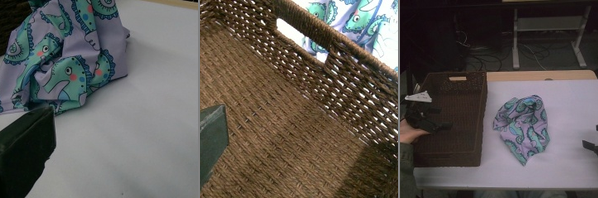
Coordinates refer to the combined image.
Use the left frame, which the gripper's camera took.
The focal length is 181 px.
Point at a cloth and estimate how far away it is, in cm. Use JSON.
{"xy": [65, 52], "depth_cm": 22.5}
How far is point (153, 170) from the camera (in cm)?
16.5
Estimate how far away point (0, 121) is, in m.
0.235
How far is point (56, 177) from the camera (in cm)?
17.2
